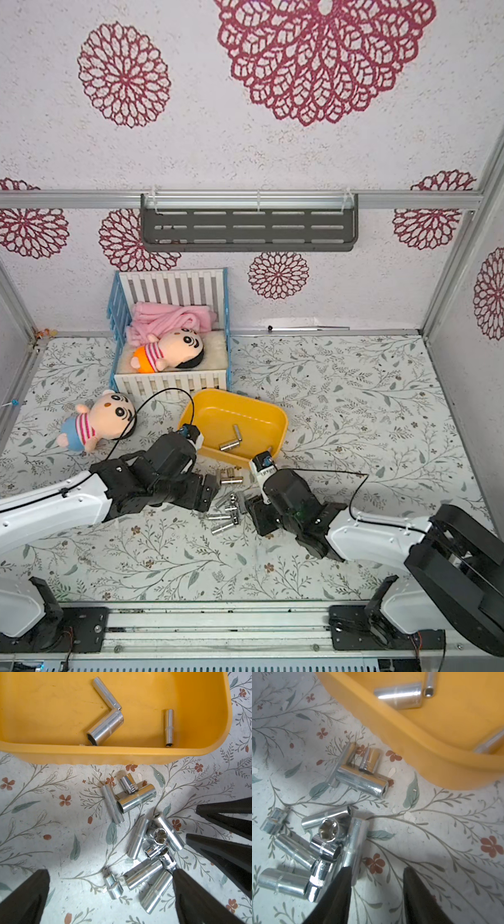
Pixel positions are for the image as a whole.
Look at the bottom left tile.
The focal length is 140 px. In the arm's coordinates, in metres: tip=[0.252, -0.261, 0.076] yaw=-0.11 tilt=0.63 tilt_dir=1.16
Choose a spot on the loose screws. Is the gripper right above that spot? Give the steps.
Loose screws: pixel (141, 838)
Where the gripper would land: (101, 851)
Error right in the picture ≈ 0.048 m
Error up in the picture ≈ 0.012 m
Picture right, in the arm's axes = (cos(yaw), sin(yaw)) = (cos(-0.11), sin(-0.11)) = (0.994, -0.110)
Picture up, in the arm's axes = (-sin(yaw), cos(yaw)) = (0.110, 0.994)
Move = error right × picture right + error up × picture up = 0.048 × (0.994, -0.110) + 0.012 × (0.110, 0.994) = (0.049, 0.007) m
Goal = tip + move = (0.252, -0.261) + (0.049, 0.007) = (0.301, -0.254) m
Length of the move = √(0.049² + 0.007²) = 0.049 m
Lined up (within 0.02 m)? 0.049 ≥ 0.02, so no
